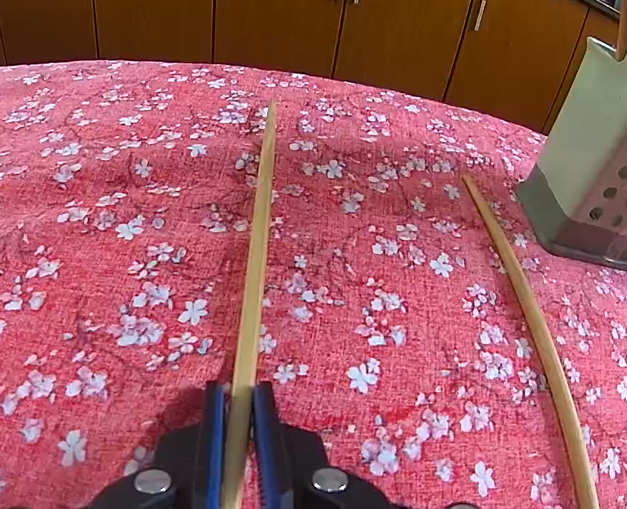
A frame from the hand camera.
In this picture, how far from the camera is the spot at x=189, y=128? -> Approximately 222 mm
Work out how far the spot at x=544, y=98 is from the camera's viewpoint. -> Approximately 1325 mm
Quick one: depth of the spot at x=311, y=20? -> Approximately 1178 mm
What's the distance from my viewpoint to the spot at x=490, y=465? -> Approximately 125 mm
Using depth, how far is the spot at x=189, y=128 from the spot at x=490, y=465? -> Approximately 208 mm
Which one is more distant from the lens: the spot at x=131, y=119 or the spot at x=153, y=23? -> The spot at x=153, y=23
Tell me how far it is between the spot at x=544, y=98 and the spot at x=131, y=119. -> Approximately 1518 mm
